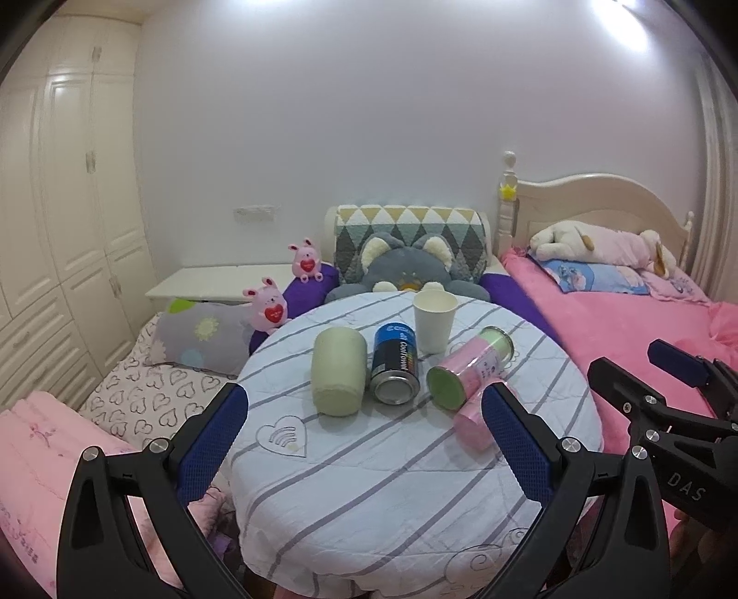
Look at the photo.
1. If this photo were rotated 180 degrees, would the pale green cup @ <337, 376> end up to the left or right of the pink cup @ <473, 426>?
right
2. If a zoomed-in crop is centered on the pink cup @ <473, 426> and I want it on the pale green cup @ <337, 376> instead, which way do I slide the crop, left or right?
left
